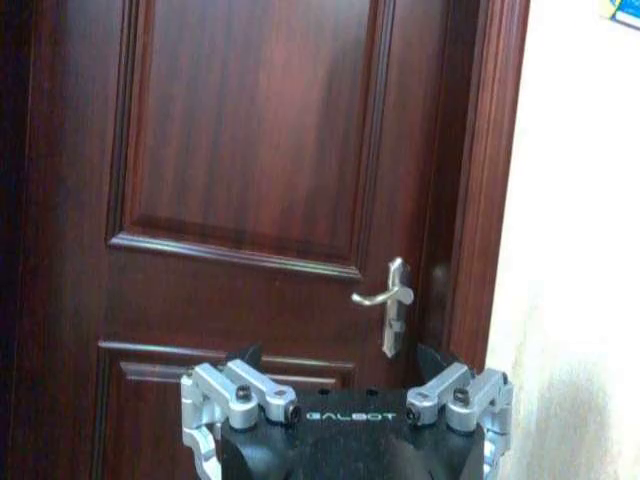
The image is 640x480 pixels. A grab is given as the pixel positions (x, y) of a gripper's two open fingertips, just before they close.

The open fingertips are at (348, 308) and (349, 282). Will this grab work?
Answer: No

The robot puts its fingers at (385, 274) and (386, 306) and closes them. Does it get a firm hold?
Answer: Yes

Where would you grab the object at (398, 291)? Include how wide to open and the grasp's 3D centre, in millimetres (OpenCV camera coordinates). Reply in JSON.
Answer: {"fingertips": [[376, 306], [377, 281]], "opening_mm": 36, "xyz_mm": [96, 74, 605]}

